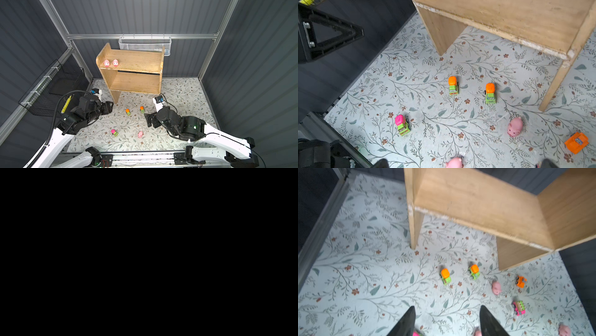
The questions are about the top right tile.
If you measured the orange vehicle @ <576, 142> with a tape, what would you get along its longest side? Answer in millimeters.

46

